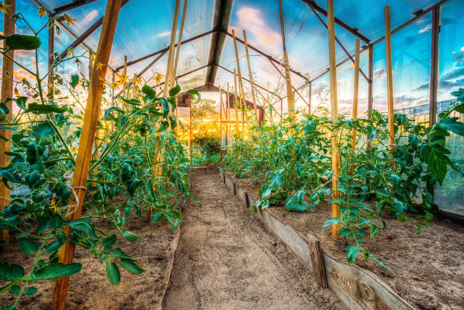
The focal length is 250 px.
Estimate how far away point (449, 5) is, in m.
1.832
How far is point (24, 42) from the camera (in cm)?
63.6
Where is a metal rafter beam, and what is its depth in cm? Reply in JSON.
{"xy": [164, 49], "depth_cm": 367.2}
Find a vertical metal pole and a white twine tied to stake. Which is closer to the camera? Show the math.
Vertical metal pole: at (434, 65), depth ≈ 192.2 cm
White twine tied to stake: at (72, 189), depth ≈ 76.4 cm
Compare the depths: 76.4 < 192.2
Closer to the camera: white twine tied to stake
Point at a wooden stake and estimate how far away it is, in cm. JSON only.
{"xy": [390, 88], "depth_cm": 171.5}
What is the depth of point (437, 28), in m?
1.909
